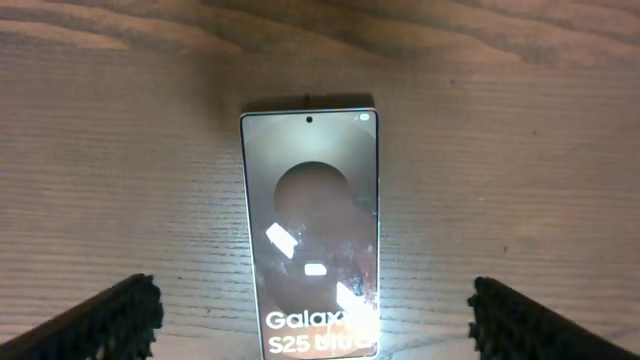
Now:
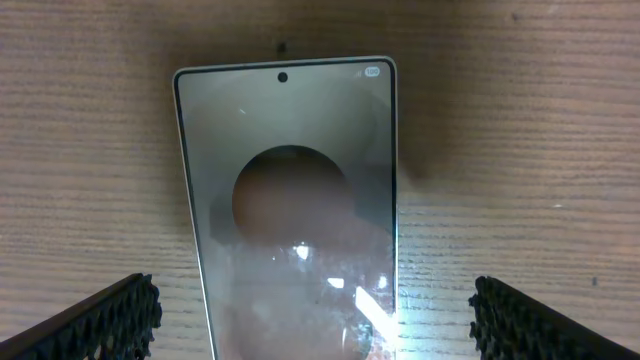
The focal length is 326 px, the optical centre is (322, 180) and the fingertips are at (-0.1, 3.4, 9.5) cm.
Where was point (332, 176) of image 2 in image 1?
[338, 180]
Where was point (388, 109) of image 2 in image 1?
[374, 140]
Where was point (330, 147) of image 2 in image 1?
[338, 162]
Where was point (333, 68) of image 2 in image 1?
[340, 114]
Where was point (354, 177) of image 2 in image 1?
[352, 180]
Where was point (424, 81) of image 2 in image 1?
[396, 121]
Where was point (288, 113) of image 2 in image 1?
[312, 141]
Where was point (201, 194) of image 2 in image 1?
[254, 193]
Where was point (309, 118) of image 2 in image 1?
[325, 145]
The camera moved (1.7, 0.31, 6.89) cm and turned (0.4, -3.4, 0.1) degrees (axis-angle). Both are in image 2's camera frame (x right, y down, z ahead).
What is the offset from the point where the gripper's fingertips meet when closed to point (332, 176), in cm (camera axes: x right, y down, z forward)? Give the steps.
In image 1: (338, 180)
Lens distortion: small
With the camera's turn undone = (338, 180) rotated by (-0.4, 3.4, -0.1) degrees = (357, 182)
Shift in x = 357 - 332 = 25 px
Pixels from centre = 357 - 322 = 35 px
Depth = (focal length * move right - pixels from centre * move ahead) / shift = (326 * 1.7 - 35 * 6.89) / 25 = (554.2 - 241.15) / 25 = 313.05 / 25 = 12.5 cm
Right of the camera = (x - centre x) * depth / focal length = (332 - 322) * 12.5 / 326 = 0.4 cm
Down from the camera = (y - centre y) * depth / focal length = (176 - 180) * 12.5 / 326 = -0.2 cm
Offset = (right, down, depth) - fingertips = (0.4, -0.2, 12.5) - (-0.1, 3.4, 9.5) = (0.5, -3.6, 3.0) cm
Between the fingers? no
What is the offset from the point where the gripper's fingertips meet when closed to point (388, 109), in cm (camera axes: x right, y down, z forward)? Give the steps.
In image 1: (374, 140)
Lens distortion: small
With the camera's turn undone = (374, 140) rotated by (-0.4, 3.4, -0.1) degrees = (394, 142)
Shift in y = 142 - 109 = 33 px
Pixels from centre = 142 - 180 = -38 px
Depth = (focal length * move down - pixels from centre * move ahead) / shift = (326 * 0.31 - (-38) * 6.89) / 33 = (101.06 - (-261.82)) / 33 = 362.88 / 33 = 11.0 cm
Right of the camera = (x - centre x) * depth / focal length = (388 - 322) * 11.0 / 326 = 2.2 cm
Down from the camera = (y - centre y) * depth / focal length = (109 - 180) * 11.0 / 326 = -2.4 cm
Offset = (right, down, depth) - fingertips = (2.2, -2.4, 11.0) - (-0.1, 3.4, 9.5) = (2.3, -5.8, 1.5) cm
Between the fingers? no
